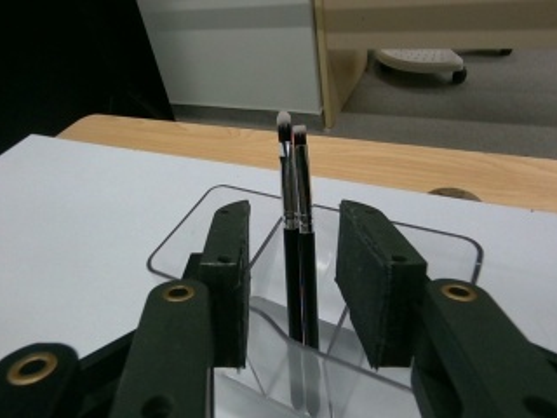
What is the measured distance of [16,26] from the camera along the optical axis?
118.7 centimetres

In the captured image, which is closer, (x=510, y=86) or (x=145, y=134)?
(x=145, y=134)

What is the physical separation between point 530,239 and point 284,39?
127.9 cm

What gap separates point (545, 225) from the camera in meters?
0.274

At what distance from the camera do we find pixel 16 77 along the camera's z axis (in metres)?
1.218

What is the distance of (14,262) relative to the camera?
330mm

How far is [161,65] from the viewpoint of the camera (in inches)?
65.26

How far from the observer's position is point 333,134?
4.987 feet

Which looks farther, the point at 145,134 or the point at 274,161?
the point at 145,134

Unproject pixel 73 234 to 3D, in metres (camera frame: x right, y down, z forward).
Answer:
(-0.193, 0.024, 0.346)

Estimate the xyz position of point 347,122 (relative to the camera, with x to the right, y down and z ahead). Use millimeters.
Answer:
(281, -355, 1571)

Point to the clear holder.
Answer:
[281,368]

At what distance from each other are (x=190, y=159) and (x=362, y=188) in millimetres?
190

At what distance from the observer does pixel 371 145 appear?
0.409m

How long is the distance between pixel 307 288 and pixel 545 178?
0.281 m

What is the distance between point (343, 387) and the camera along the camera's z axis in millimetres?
148

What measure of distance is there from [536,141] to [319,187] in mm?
1285
